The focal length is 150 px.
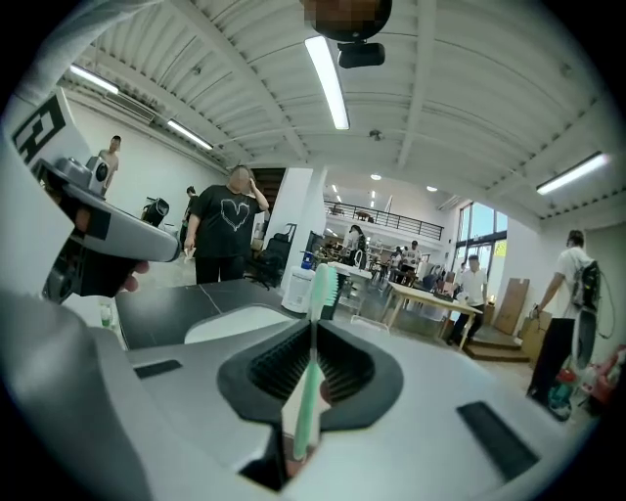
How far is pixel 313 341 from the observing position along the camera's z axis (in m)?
0.10

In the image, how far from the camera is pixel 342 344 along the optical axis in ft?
0.25

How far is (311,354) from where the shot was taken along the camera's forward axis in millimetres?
98

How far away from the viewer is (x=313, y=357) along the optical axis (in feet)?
0.32
